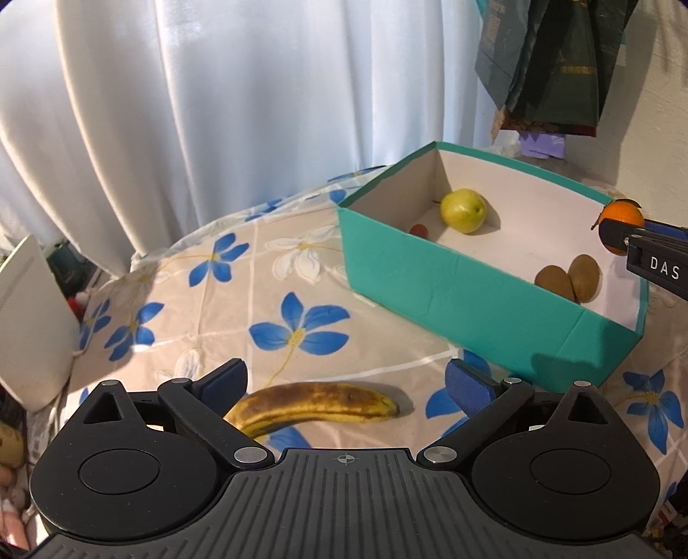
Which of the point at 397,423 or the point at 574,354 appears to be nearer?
the point at 574,354

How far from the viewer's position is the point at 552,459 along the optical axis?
0.049 m

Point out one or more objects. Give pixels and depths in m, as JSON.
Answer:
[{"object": "banana", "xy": [318, 409], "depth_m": 0.248}, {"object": "flowered tablecloth", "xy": [194, 275], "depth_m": 0.434}]

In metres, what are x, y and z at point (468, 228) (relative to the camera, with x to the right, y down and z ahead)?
(0.162, -0.073, 0.394)

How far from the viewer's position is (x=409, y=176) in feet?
1.265

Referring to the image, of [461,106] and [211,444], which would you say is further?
[461,106]

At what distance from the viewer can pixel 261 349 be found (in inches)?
13.05

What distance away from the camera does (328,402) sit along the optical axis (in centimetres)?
25.0

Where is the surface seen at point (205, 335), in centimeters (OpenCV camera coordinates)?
(-16.4, 6.0, 35.3)

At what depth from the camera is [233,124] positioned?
457 mm

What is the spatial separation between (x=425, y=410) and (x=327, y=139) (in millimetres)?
485

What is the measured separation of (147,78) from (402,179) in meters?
0.406

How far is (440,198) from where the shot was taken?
1.493 ft

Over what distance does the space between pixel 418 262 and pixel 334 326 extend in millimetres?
121

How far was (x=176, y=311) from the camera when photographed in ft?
1.270

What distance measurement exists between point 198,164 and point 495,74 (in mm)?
499

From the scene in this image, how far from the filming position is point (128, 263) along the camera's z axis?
509 mm

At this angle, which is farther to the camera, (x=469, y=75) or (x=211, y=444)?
(x=469, y=75)
